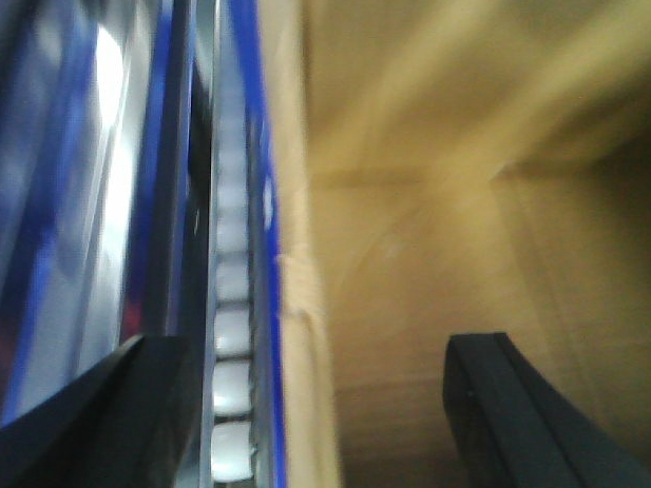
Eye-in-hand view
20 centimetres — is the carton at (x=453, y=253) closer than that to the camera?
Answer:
Nope.
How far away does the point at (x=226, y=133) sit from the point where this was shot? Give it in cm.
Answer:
41.5 centimetres.
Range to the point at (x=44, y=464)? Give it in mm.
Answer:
71 millimetres.
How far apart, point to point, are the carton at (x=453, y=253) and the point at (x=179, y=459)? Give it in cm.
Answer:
28.4 centimetres.
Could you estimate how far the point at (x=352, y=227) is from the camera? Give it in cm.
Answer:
37.1 centimetres.
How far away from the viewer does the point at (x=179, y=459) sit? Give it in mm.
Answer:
107 millimetres.
